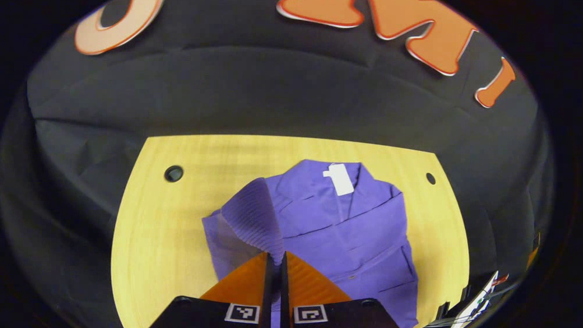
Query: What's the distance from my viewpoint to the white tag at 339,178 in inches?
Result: 20 in
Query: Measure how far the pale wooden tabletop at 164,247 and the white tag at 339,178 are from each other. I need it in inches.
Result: 19 in
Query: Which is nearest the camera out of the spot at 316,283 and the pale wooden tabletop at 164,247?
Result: the spot at 316,283
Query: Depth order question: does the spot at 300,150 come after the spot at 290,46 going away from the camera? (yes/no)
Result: yes
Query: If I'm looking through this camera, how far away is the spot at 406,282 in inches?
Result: 12 in
